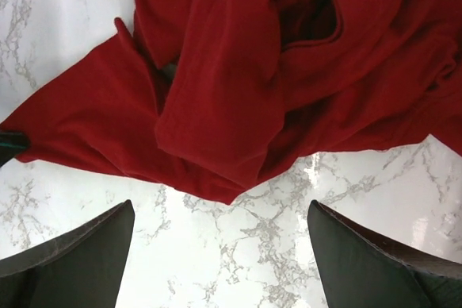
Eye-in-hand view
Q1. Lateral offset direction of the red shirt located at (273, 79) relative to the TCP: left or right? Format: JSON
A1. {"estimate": "right"}

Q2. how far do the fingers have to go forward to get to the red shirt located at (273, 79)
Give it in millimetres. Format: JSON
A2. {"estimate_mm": 69}

